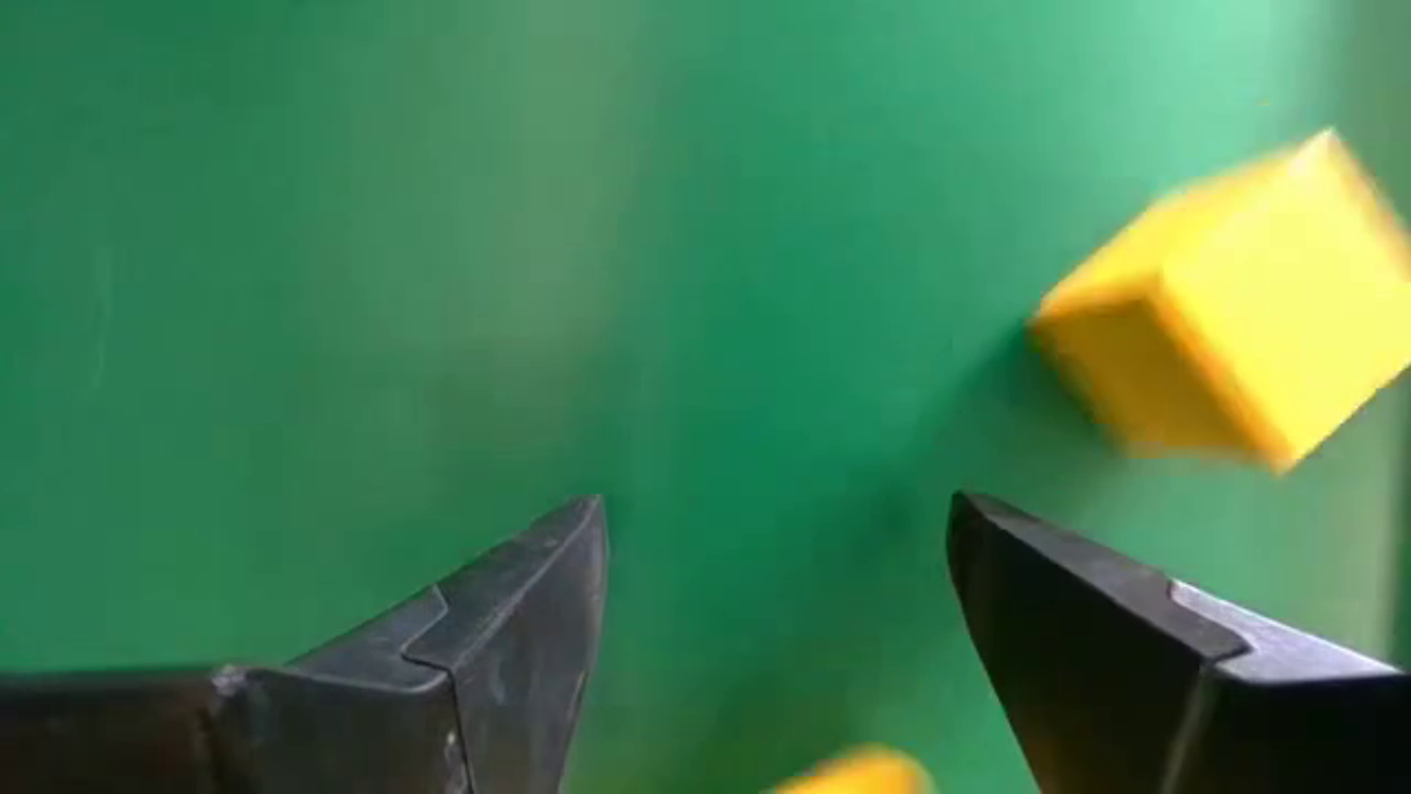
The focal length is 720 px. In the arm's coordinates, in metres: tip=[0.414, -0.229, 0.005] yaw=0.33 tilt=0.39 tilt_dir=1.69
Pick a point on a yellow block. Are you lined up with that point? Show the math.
Yellow block: pixel (1229, 307)
Spot straight below the gripper: (785, 519)
Gap right in the image ≈ 0.047 m
Gap up in the image ≈ 0.029 m
Image right, in the arm's axes = (cos(yaw), sin(yaw)) = (cos(0.33), sin(0.33)) = (0.946, 0.324)
Image up, in the arm's axes = (-sin(yaw), cos(yaw)) = (-0.324, 0.946)
Move = gap right × image right + gap up × image up = 0.047 × (0.946, 0.324) + 0.029 × (-0.324, 0.946) = (0.035, 0.043) m
Target = tip + move = (0.414, -0.229) + (0.035, 0.043) = (0.449, -0.186) m
Distance to move = √(0.035² + 0.043²) = 0.055 m
Lined up (within 0.02 m)? 0.055 ≥ 0.02, so no
